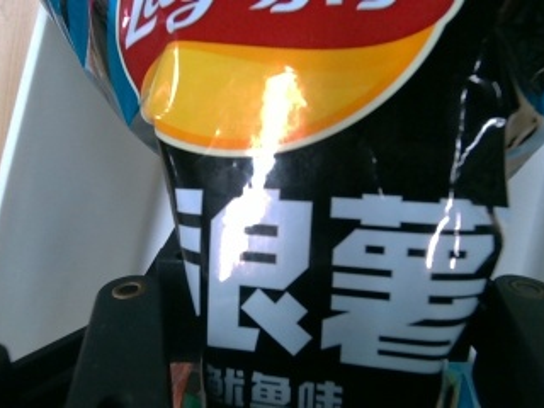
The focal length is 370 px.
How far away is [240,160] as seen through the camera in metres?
0.061

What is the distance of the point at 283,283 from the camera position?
64 millimetres

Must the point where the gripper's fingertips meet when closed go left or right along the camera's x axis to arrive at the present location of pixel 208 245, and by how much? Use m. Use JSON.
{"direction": "left", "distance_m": 0.019}

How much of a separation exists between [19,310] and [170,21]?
0.423 ft

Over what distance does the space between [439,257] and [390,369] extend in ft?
0.075

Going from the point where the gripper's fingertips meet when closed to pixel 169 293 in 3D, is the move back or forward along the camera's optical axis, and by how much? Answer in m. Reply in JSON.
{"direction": "back", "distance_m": 0.036}

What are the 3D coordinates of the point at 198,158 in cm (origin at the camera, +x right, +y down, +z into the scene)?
(-1.3, -0.8, 6.2)

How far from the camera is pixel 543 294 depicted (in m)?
0.072

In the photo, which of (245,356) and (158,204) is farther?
(158,204)

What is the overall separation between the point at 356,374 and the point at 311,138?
0.142 feet

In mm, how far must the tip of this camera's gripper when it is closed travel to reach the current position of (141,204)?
99

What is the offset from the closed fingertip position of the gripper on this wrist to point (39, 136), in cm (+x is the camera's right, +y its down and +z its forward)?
(-9.1, -3.1, 1.6)

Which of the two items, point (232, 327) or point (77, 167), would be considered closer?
point (232, 327)

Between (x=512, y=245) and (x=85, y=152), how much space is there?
178 millimetres

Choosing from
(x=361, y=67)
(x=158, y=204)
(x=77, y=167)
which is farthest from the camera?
(x=158, y=204)

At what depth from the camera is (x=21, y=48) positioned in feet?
0.767

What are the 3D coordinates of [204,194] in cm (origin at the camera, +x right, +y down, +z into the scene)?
(-1.2, -0.2, 6.3)

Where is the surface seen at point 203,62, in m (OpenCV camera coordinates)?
(-0.011, -0.024, 0.061)

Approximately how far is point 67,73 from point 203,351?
0.116 meters

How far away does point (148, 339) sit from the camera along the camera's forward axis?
6.1 centimetres

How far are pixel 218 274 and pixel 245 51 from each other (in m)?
0.038

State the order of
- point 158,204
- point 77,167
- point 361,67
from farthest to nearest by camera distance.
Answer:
1. point 158,204
2. point 77,167
3. point 361,67

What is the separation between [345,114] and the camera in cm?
5.8

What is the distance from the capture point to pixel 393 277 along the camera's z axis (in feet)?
0.202

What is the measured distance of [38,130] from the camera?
0.421 feet

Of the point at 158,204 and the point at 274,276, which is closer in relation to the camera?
the point at 274,276

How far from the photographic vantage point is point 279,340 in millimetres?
66
